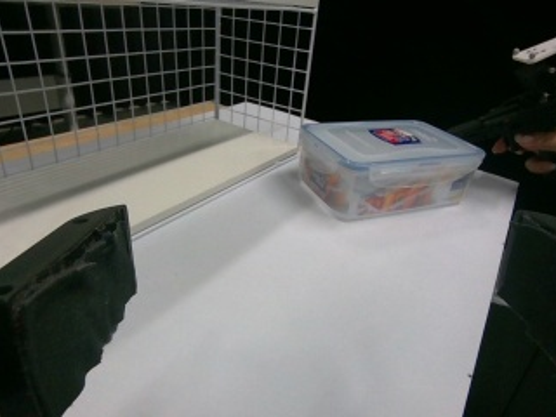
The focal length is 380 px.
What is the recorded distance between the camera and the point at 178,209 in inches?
14.50

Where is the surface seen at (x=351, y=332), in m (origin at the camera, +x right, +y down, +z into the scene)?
(0.052, 0.087, 0.262)

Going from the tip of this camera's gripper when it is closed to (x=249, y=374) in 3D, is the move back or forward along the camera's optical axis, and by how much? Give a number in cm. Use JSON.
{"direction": "forward", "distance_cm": 11.2}

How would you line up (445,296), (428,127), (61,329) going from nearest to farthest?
(61,329) → (445,296) → (428,127)

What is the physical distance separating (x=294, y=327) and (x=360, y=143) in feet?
0.728

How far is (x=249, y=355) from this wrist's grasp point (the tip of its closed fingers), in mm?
154

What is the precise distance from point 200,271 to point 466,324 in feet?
0.681

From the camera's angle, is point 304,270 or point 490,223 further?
point 490,223

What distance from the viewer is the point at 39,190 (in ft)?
1.178

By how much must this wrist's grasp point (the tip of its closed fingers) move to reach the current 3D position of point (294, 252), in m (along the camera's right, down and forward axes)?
(0.004, 0.032, 0.223)

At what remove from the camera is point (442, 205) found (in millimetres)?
447

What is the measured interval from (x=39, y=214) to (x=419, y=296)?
0.327 m

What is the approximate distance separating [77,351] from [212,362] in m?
0.176

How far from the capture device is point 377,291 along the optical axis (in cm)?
30.3

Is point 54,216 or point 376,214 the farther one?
point 376,214

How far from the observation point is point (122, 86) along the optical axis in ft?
1.755

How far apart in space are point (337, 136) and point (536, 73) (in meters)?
0.242

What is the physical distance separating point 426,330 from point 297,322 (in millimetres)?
94

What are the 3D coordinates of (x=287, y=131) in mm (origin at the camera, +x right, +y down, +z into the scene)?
(16, -127, 620)

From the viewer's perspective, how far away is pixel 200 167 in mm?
441

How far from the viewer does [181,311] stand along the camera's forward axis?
263 mm

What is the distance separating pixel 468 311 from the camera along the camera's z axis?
0.291 meters

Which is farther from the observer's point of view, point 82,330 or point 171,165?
point 171,165

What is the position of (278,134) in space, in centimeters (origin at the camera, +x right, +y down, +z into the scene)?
(0.2, -12.0, 61.6)

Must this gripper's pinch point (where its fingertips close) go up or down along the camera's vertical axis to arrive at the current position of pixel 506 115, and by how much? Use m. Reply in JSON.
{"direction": "up", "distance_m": 0.120}

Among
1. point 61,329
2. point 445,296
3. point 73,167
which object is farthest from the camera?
point 73,167

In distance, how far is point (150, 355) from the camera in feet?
0.756
